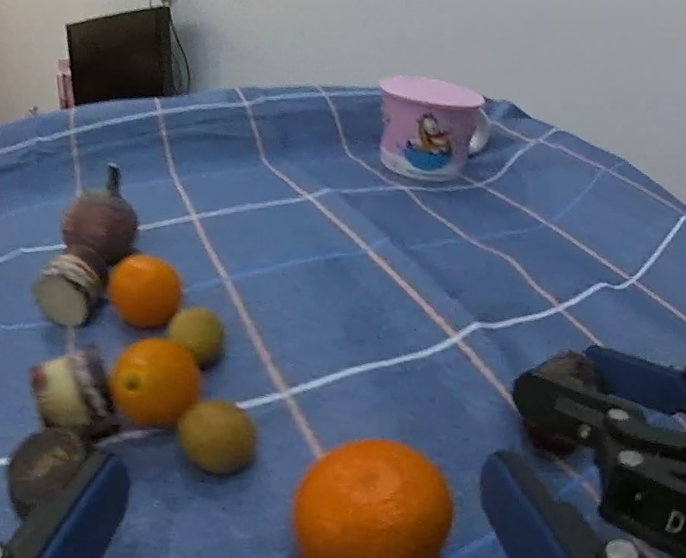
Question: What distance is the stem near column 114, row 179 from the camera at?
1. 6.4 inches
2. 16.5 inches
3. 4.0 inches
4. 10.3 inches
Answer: 4

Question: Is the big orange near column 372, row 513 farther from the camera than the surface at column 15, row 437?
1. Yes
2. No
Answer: 2

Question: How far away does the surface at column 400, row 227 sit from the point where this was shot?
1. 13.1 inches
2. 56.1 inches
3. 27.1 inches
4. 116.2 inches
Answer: 1

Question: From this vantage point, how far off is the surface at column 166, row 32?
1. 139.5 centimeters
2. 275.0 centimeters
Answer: 1

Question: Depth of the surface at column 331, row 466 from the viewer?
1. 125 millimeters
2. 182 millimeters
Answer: 1

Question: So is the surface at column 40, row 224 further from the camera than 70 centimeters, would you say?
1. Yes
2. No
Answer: 2

